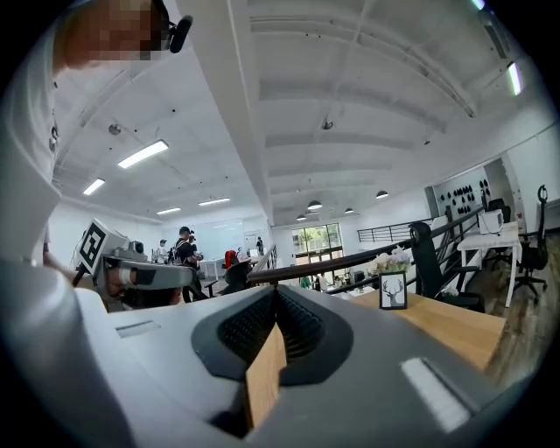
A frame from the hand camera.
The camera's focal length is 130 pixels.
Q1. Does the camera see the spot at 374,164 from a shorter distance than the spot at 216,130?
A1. No

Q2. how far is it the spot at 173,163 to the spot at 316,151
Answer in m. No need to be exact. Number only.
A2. 4.4

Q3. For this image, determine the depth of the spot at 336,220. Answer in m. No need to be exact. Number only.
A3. 7.4

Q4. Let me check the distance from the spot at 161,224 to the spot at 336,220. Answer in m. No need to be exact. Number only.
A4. 9.6

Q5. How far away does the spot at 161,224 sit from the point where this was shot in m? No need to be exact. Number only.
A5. 5.5

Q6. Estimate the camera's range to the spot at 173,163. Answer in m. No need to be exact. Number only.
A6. 3.1

